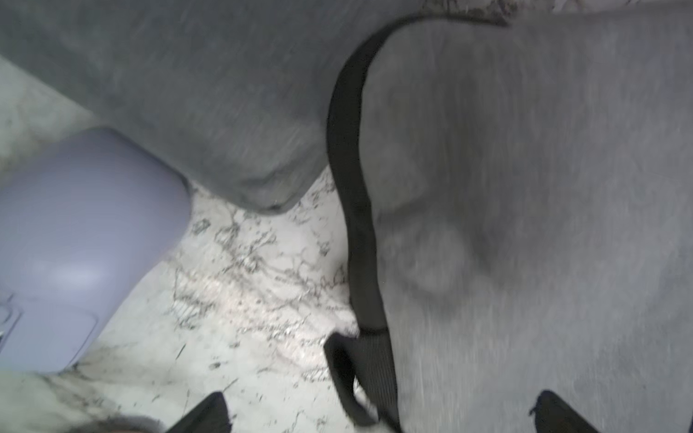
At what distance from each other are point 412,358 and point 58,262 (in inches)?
5.71

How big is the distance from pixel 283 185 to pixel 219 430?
92 mm

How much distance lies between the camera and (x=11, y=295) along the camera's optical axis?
4.80 inches

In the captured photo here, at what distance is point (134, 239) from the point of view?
13.4cm

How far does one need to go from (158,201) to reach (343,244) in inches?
3.54

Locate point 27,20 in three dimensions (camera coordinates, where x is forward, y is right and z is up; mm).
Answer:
(110, -100, 58)

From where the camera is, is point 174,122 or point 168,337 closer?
point 174,122

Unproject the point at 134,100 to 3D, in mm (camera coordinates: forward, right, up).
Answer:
(123, -77, 40)

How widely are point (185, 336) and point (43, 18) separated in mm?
135

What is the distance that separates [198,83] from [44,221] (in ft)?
0.233

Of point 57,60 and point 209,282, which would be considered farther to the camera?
point 209,282

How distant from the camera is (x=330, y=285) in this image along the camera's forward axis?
0.592 ft

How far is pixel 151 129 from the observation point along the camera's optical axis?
0.128 metres

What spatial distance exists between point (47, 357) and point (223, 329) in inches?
2.68

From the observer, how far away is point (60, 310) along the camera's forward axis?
0.420 feet

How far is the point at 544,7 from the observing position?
0.511 feet

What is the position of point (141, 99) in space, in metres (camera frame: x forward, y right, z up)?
(0.123, -0.075, 0.040)

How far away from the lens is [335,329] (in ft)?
0.616

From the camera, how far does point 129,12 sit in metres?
0.111

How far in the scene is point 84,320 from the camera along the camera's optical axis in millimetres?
133

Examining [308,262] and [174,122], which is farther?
[308,262]
